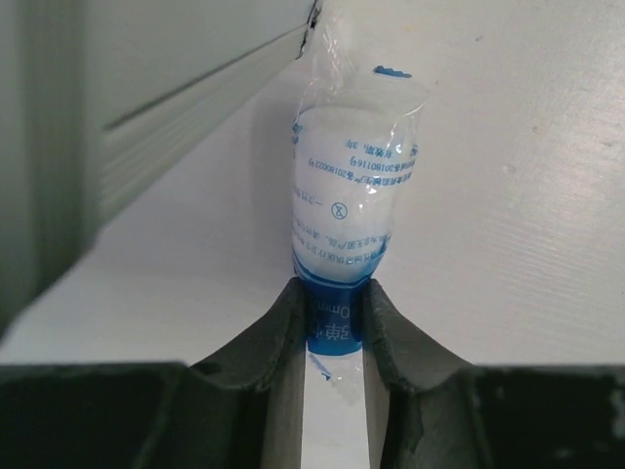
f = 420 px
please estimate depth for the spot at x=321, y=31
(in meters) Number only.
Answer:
0.120
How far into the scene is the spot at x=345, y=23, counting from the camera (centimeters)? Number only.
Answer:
11.8
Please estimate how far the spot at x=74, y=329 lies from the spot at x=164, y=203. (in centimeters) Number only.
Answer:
8.7
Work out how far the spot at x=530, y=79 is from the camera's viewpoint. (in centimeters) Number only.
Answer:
11.8
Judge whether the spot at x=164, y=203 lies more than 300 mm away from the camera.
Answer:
no
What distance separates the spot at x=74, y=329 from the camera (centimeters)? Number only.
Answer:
19.8
